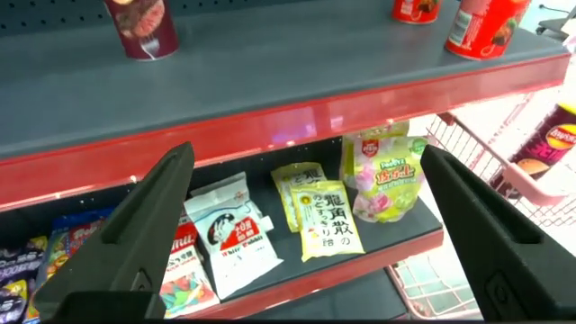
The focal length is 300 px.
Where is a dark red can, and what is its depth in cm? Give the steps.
Position in the image: (140, 16)
Endpoints: (118, 33), (170, 18)
Apparent size = √((170 - 118)² + (33 - 18)²) = 54 px
Real size ≈ 6.4 cm
Distance from the camera = focal length · real size / apparent size = 300 · 6.4 / 54 = 35.6 cm
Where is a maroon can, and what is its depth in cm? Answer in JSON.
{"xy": [551, 142], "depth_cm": 52.1}
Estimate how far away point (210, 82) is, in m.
0.32
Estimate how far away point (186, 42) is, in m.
0.40
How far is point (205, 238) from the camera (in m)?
0.60
